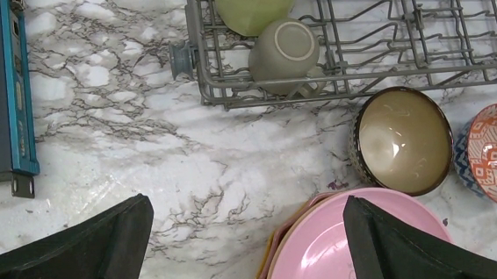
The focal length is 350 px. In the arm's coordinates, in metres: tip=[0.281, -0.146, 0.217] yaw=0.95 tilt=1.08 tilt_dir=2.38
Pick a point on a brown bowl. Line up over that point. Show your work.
Brown bowl: pixel (401, 138)
Where the gripper would land: (206, 218)
Offset right in the image ~ 0.218 m
Offset up in the image ~ 0.089 m
Image right, in the arm's axes = (cos(yaw), sin(yaw)) = (cos(0.95), sin(0.95)) = (0.582, 0.813)
Image up, in the arm's axes = (-sin(yaw), cos(yaw)) = (-0.813, 0.582)
Move = offset right * image right + offset up * image up = 0.218 * (0.582, 0.813) + 0.089 * (-0.813, 0.582) = (0.055, 0.229) m
Target = tip + move = (0.281, -0.146) + (0.055, 0.229) = (0.336, 0.083) m
Distance to move = sqrt(0.055**2 + 0.229**2) = 0.236 m
Lined up before the move (within 0.02 m)? 0.236 >= 0.02, so no
